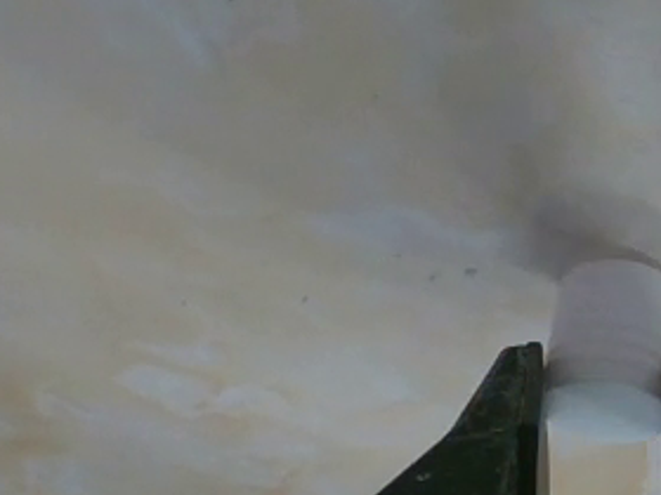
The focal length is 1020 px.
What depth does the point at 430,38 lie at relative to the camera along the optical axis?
0.413 ft

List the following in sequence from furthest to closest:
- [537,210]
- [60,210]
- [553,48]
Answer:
[60,210], [537,210], [553,48]

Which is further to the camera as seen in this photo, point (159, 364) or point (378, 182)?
point (159, 364)

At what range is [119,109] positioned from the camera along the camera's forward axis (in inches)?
5.82

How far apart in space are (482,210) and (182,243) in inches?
1.89

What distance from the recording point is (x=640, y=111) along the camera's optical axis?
126 millimetres

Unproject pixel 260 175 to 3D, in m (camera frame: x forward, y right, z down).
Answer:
(0.152, -0.009, -0.010)

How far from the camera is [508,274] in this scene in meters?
0.156

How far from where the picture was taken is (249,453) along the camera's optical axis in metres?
0.216

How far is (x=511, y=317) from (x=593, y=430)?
0.028 meters

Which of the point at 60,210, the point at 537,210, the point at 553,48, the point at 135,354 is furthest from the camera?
the point at 135,354

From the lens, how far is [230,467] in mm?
220

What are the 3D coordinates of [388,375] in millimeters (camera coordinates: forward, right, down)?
(184, 11, 23)

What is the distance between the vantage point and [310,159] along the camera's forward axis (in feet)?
0.482

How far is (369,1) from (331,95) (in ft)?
0.054

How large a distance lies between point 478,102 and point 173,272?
0.064 meters

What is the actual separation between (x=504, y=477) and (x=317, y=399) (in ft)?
0.333

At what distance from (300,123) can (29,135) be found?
3.9 centimetres

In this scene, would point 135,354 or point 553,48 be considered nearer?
point 553,48

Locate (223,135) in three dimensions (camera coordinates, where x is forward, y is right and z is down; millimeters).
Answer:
(147, -14, -15)

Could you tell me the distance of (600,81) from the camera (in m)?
0.124

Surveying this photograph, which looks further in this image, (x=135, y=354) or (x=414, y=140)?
(x=135, y=354)

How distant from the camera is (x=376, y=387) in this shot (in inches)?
7.37
